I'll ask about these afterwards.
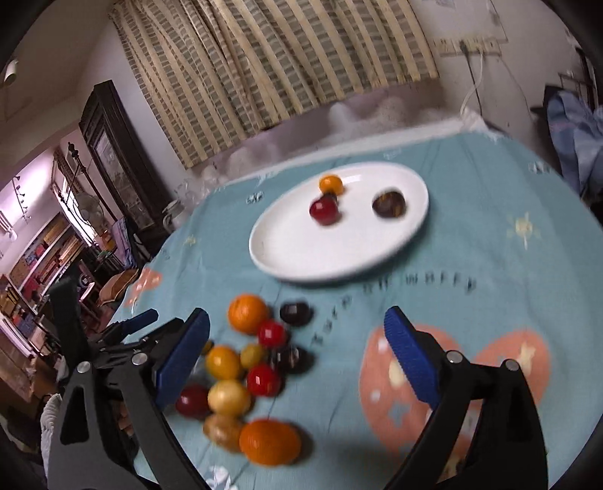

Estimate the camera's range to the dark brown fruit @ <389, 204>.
10.6 in.

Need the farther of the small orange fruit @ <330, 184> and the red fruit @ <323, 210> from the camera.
The small orange fruit.

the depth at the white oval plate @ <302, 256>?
12.0 in.

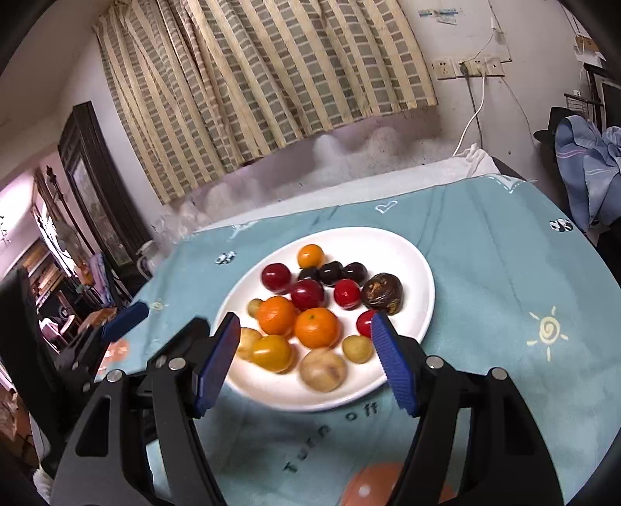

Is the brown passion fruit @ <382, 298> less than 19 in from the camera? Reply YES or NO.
YES.

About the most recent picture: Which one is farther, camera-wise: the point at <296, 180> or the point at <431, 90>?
The point at <296, 180>.

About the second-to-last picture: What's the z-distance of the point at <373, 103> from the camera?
33.6 in.

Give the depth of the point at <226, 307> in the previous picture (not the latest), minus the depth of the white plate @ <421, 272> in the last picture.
2.9 in.

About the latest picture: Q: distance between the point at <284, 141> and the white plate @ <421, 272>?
31.2 in.

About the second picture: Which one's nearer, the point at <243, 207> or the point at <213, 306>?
The point at <213, 306>.

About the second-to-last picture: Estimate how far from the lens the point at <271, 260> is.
12.2 in.

